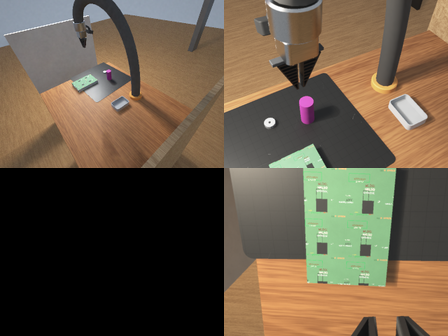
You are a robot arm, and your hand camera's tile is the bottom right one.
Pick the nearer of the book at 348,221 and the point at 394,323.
The book at 348,221

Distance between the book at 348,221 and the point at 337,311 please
Approx. 17.6 cm

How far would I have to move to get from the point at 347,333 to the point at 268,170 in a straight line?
Approx. 31.2 cm

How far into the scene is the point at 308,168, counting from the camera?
Approx. 35.7 cm

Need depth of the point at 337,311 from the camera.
Approx. 47.0 cm

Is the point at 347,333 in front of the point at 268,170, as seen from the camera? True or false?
False

